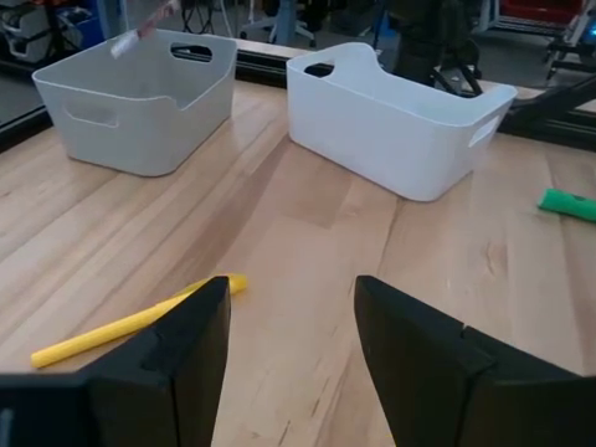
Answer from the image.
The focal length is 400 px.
Q: How far ahead, along the approach direction, is the thick yellow highlighter near x=80, y=342 from the gripper fingers?
A: 10.5 centimeters
Q: In this wrist-cam shot, is the green marker right of the fingers?
A: Yes
Q: Is the thick yellow highlighter near x=80, y=342 leftward or rightward of the gripper?
A: Left
Q: How far ahead along the tool axis is the green marker from the TCP?
A: 25.0 centimeters
